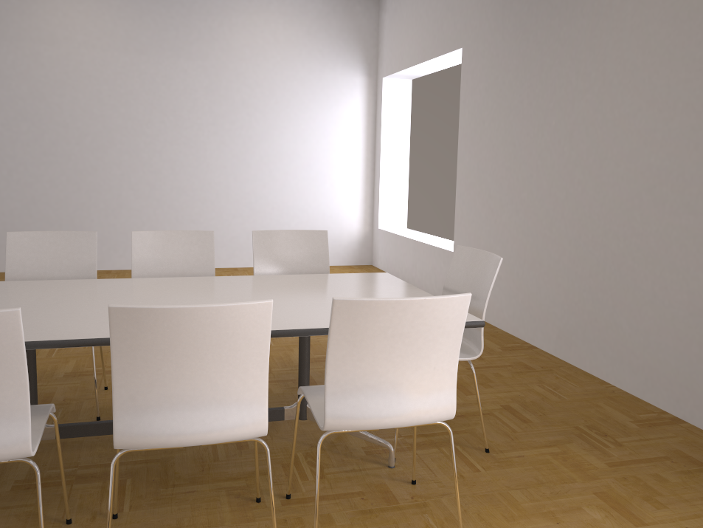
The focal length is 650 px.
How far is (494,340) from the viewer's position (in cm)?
515

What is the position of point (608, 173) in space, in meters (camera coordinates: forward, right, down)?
(4.14, 1.63, -0.57)

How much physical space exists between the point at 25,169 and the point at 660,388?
694 cm

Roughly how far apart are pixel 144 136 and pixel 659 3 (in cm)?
593

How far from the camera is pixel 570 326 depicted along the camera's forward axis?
15.0 ft

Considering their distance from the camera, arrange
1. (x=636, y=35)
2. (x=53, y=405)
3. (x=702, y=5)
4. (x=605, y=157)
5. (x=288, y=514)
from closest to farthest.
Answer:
1. (x=53, y=405)
2. (x=288, y=514)
3. (x=702, y=5)
4. (x=636, y=35)
5. (x=605, y=157)

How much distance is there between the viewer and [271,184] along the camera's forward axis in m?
8.34

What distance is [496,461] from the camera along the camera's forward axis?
10.0 feet

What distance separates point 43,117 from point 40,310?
569cm

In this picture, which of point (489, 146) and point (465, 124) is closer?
point (489, 146)

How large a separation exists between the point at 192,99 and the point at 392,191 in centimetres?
278

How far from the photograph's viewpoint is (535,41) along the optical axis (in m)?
4.91

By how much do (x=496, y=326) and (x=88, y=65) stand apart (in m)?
5.51

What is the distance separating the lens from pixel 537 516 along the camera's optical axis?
2.58m

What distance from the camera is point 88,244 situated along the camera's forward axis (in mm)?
3714

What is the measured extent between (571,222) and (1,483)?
3685mm

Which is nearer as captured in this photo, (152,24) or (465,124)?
(465,124)

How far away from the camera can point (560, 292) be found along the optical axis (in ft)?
15.4

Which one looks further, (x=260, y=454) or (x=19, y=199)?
(x=19, y=199)

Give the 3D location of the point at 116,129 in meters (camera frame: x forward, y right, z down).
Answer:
(7.74, -2.80, -1.60)

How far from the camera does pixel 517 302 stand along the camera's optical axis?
5257 millimetres

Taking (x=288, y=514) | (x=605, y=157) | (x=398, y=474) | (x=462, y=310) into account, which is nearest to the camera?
(x=462, y=310)

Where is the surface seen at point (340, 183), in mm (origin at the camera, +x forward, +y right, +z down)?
(8590, -146, -1060)
